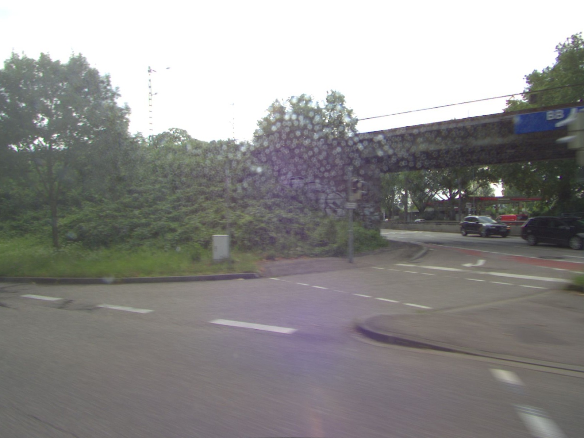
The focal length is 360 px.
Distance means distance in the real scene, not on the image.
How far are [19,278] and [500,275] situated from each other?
14.7m

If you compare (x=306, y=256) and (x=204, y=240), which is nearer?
(x=204, y=240)

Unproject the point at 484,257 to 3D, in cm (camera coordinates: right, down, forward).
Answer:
(811, 156, 1514)

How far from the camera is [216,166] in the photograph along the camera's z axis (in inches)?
916

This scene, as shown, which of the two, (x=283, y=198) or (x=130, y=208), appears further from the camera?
(x=283, y=198)

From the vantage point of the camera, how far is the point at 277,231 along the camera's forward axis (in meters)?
17.5

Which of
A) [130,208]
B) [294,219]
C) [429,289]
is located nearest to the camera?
[429,289]

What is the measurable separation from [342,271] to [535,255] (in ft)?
29.9

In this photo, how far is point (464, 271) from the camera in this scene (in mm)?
11256

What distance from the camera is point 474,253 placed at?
55.3 ft

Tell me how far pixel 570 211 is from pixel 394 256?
4558cm

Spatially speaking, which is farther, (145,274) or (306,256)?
(306,256)

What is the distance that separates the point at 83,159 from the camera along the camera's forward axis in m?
15.1

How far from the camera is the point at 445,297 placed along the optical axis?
25.1 ft

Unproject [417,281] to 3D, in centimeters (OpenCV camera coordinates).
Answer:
(345, 164, 984)

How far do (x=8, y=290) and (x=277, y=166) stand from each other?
18.0 meters

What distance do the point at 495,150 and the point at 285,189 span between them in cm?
1358

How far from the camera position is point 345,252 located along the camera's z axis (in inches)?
666

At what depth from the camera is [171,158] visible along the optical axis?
26107 millimetres

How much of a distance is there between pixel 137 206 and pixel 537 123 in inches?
750

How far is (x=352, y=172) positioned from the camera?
75.0ft

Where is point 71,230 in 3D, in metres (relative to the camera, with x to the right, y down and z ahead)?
(-11.36, 0.58, 18.38)

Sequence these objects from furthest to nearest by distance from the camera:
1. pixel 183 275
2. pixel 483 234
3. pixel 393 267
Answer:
pixel 483 234, pixel 393 267, pixel 183 275
